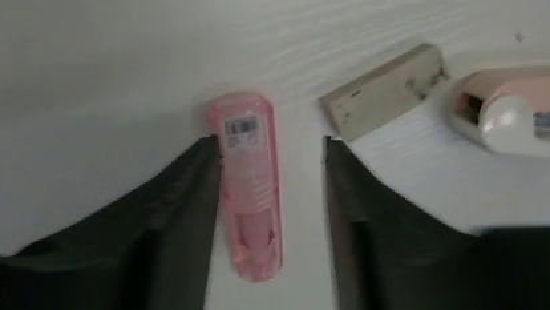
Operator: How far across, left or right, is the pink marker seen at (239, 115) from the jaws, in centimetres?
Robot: left: 1.4 cm
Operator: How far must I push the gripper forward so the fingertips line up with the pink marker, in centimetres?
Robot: ~4.4 cm
